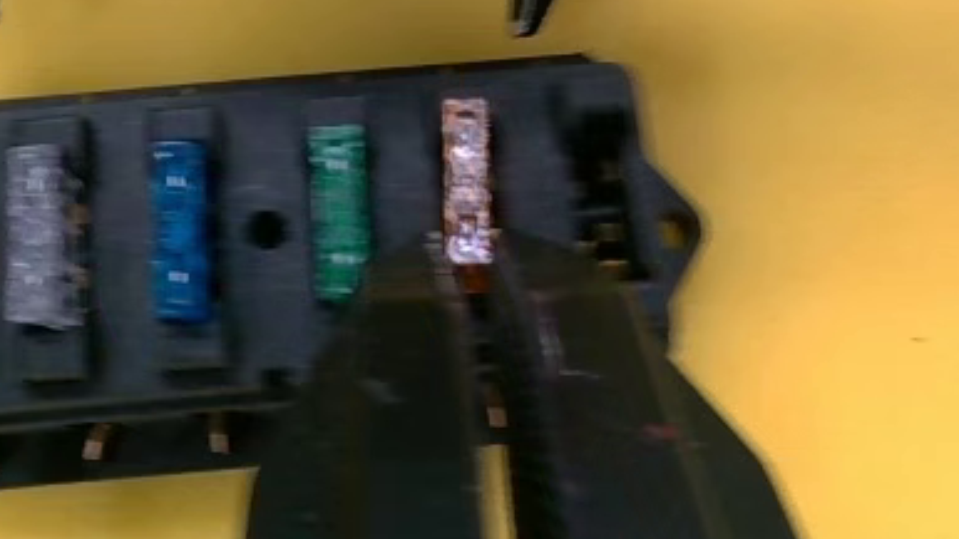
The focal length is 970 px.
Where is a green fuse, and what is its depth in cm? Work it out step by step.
Location: (339, 165)
Endpoints: (336, 125), (343, 299)
Span in pixels = sqrt((343 - 336)^2 + (299 - 125)^2) = 174 px
True span: about 2.0 cm
Depth = focal length * true span / span in pixels = 970 * 2.0 / 174 = 11.1 cm
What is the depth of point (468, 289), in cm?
10.2
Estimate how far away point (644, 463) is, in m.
0.07
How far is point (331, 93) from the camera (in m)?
0.12
